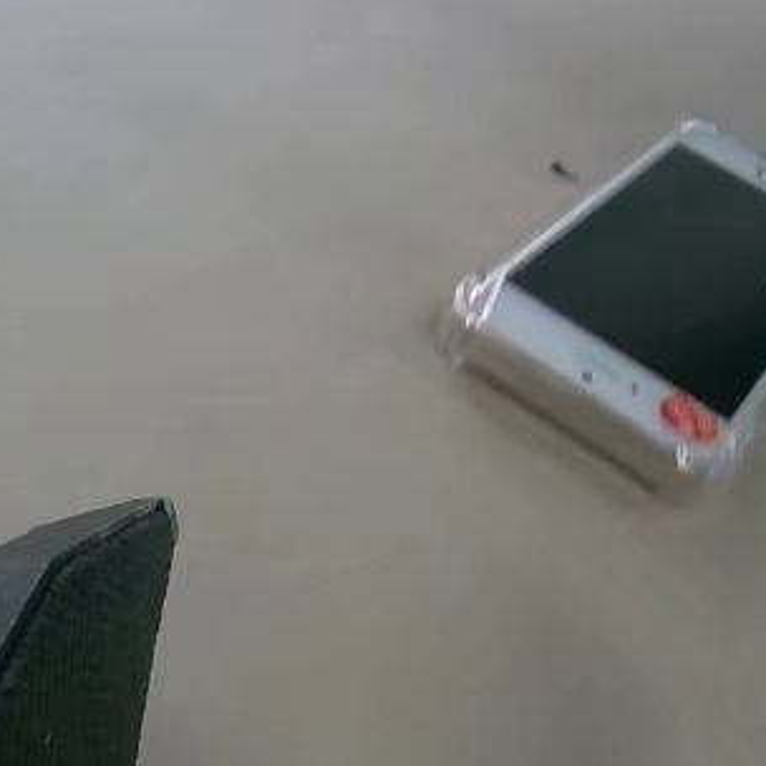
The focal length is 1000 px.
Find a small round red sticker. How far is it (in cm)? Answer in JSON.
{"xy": [686, 417], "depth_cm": 18.0}
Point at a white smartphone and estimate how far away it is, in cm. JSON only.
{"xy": [663, 311], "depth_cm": 19.8}
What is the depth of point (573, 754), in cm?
13.1
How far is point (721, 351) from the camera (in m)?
0.194
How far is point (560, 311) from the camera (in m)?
0.189
